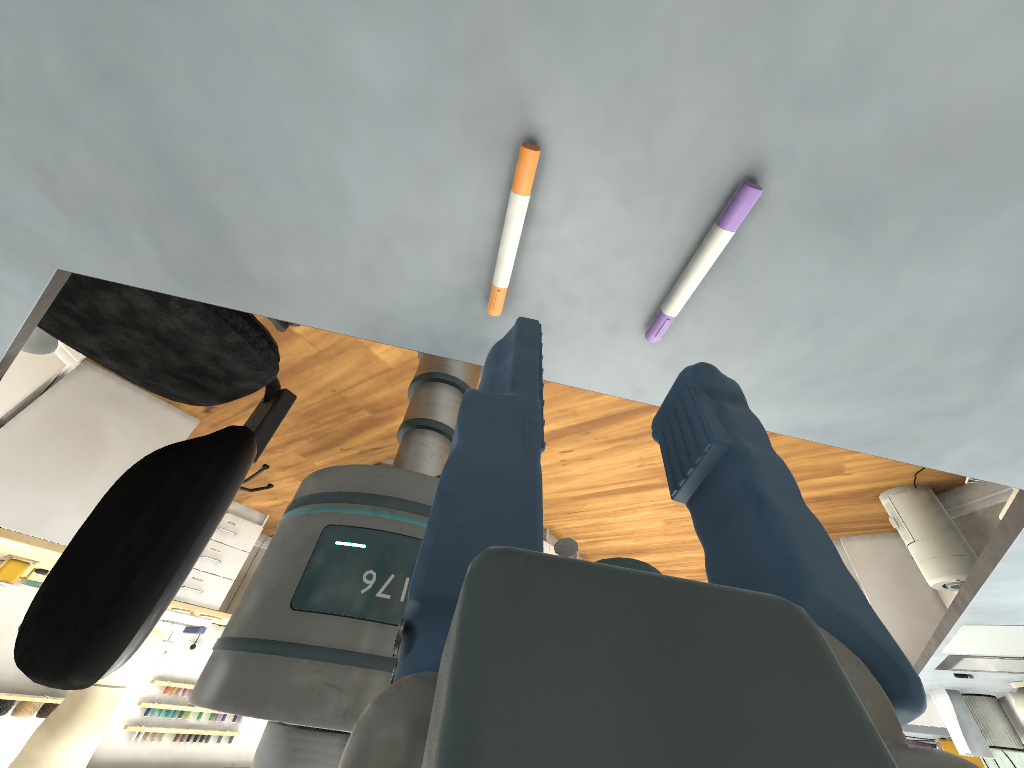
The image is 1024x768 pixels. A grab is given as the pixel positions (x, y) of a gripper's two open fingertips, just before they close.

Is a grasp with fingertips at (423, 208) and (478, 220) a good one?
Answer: No

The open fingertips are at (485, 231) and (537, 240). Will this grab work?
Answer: Yes

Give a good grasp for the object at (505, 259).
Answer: [[488, 234], [531, 245]]

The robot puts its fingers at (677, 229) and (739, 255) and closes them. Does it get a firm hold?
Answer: Yes

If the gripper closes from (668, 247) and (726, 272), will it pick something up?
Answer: Yes

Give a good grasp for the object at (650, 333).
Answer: [[671, 265], [711, 276]]

